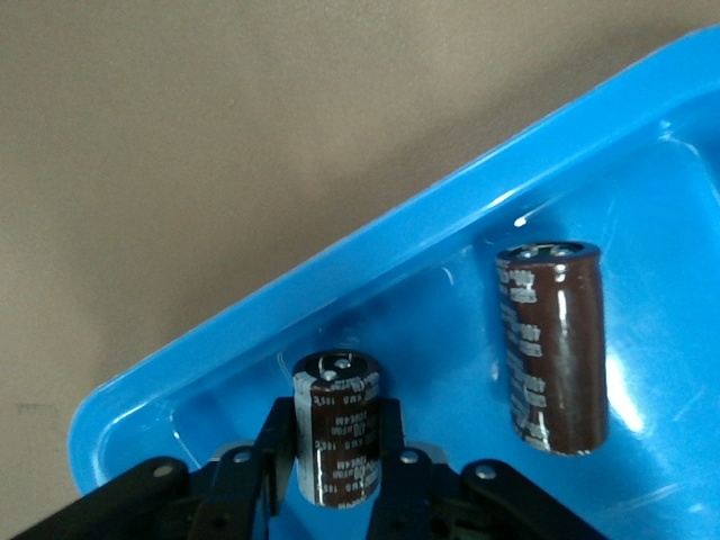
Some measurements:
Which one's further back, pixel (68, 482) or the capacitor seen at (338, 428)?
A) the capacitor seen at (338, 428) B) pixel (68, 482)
B
